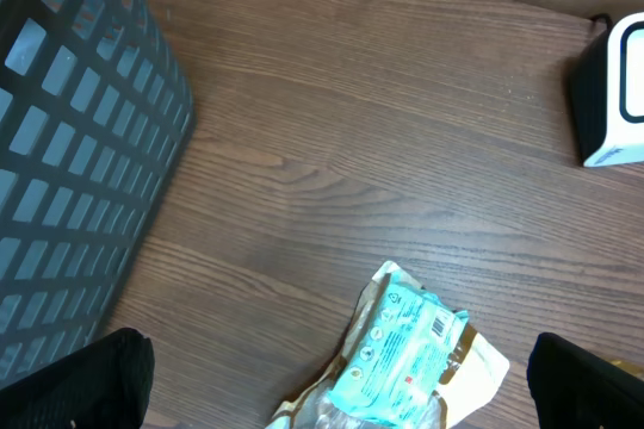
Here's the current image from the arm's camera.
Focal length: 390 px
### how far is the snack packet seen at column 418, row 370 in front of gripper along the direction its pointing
16.9cm.

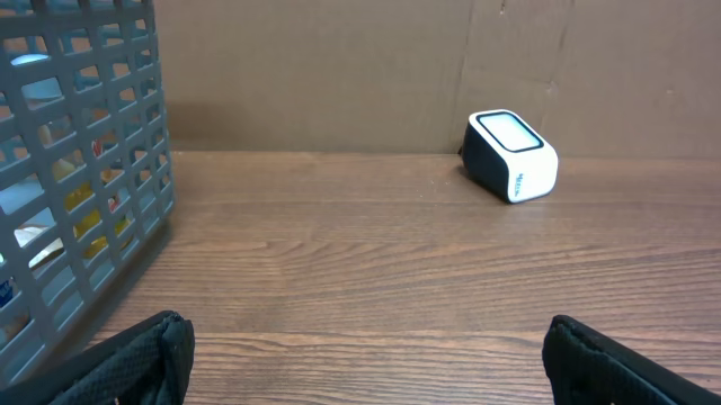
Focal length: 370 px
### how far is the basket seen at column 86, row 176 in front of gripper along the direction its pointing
15.5cm.

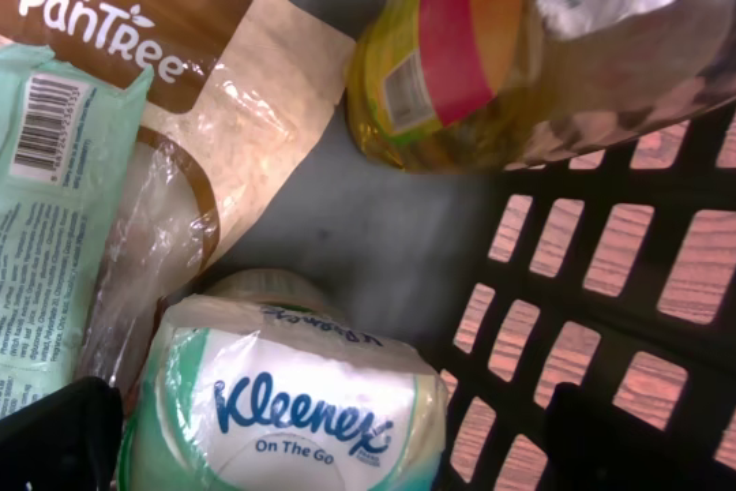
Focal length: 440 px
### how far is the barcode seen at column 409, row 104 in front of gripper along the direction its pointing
5.0cm.

